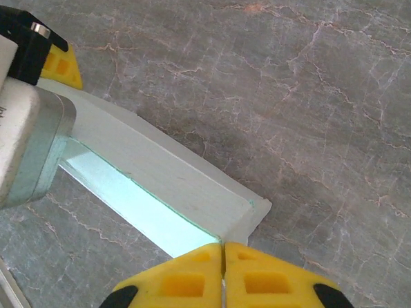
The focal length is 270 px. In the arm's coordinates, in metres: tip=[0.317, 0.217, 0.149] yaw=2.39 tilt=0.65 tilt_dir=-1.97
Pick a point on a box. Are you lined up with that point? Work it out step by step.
Box: pixel (159, 177)
Where the gripper would land if lowered vertically: (266, 221)
Offset right in the image ≈ -0.031 m
Offset up in the image ≈ 0.029 m
Image right, in the arm's axes = (cos(yaw), sin(yaw)) = (cos(2.39), sin(2.39)) = (-0.731, 0.683)
Image up, in the arm's axes = (-sin(yaw), cos(yaw)) = (-0.683, -0.731)
Move = offset right × image right + offset up × image up = -0.031 × (-0.731, 0.683) + 0.029 × (-0.683, -0.731) = (0.003, -0.042) m
Target = tip + move = (0.317, 0.217) + (0.003, -0.042) = (0.320, 0.175) m
Distance to move = √(0.003² + (-0.042)²) = 0.042 m
Lined up (within 0.02 m)? 0.042 ≥ 0.02, so no
